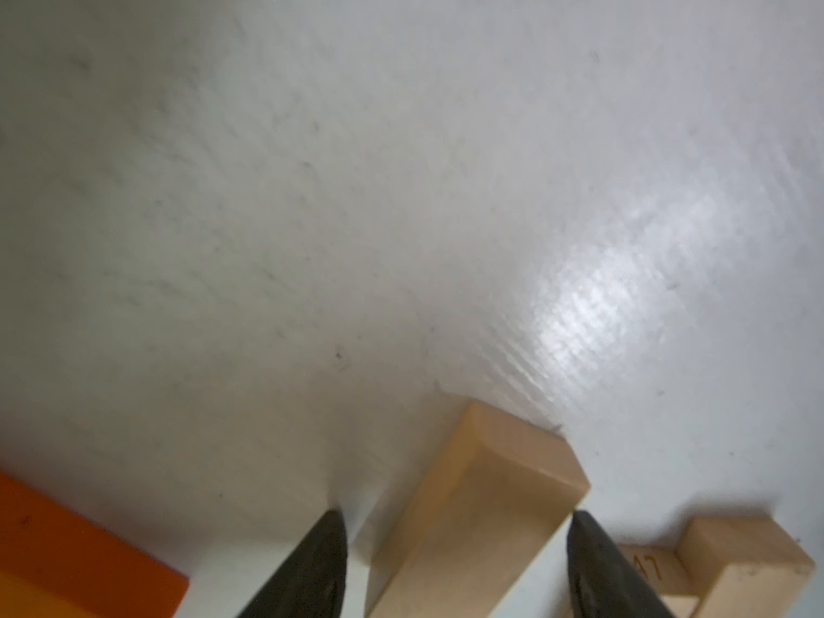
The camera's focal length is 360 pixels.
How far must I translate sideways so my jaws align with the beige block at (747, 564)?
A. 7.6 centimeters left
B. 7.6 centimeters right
B
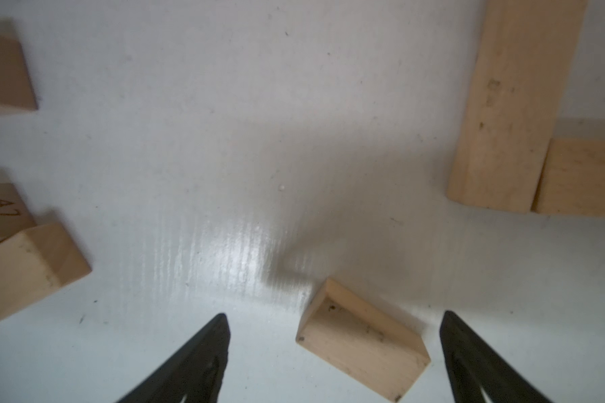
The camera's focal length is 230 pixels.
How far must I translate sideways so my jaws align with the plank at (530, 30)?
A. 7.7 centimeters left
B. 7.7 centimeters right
B
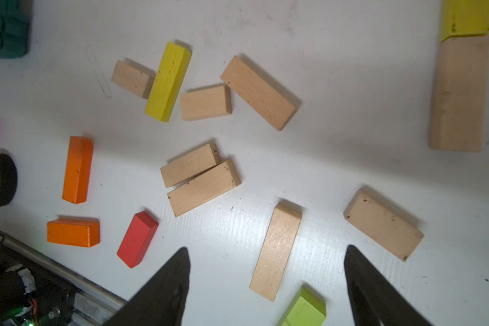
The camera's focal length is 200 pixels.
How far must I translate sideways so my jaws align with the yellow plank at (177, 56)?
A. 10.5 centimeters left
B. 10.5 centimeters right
A
